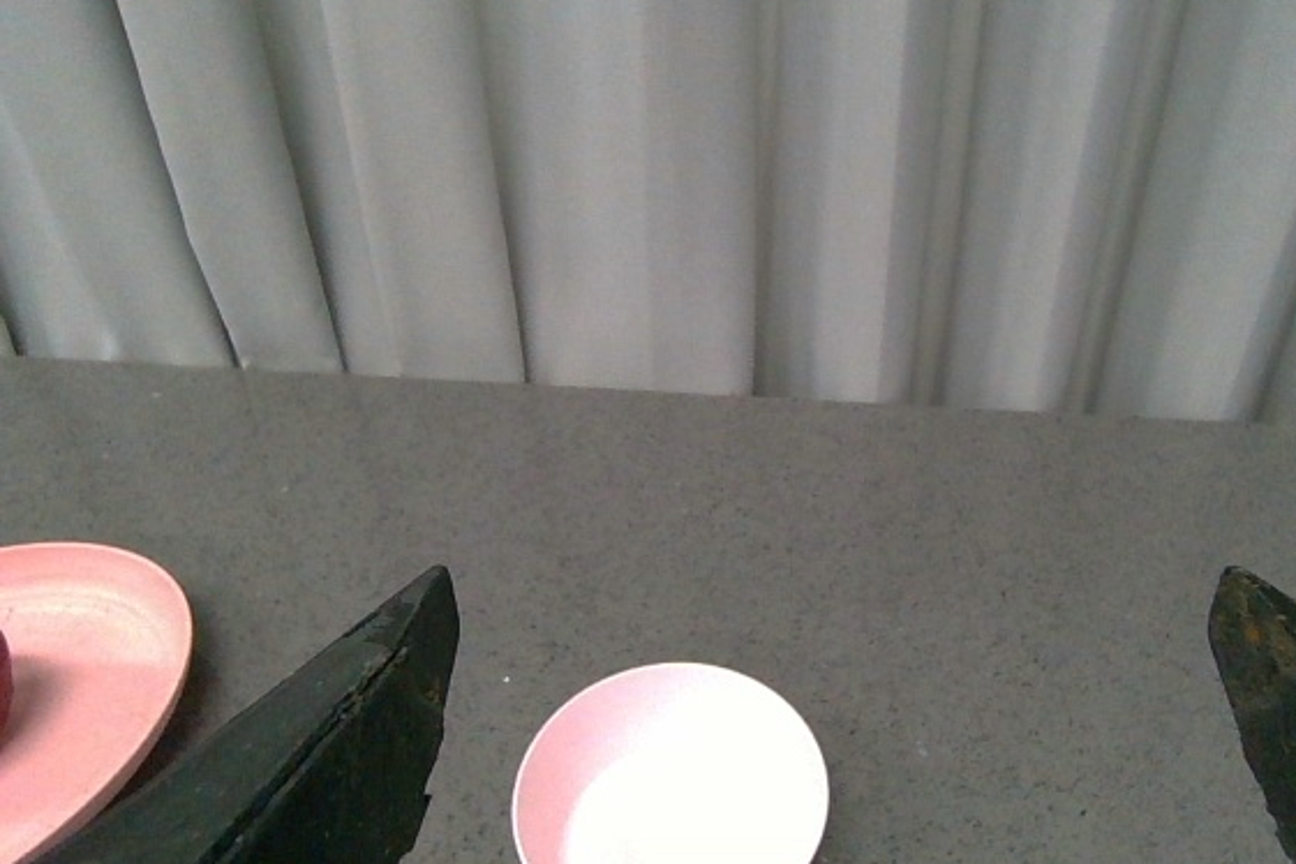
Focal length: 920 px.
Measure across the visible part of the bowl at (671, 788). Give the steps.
Real span ≈ 12.4 cm
Edge pixels: (514, 794), (828, 794)
Span in pixels = 828 - 514 = 314 px
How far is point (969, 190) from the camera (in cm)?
64.8
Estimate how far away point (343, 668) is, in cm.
8.0
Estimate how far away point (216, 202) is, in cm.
62.2
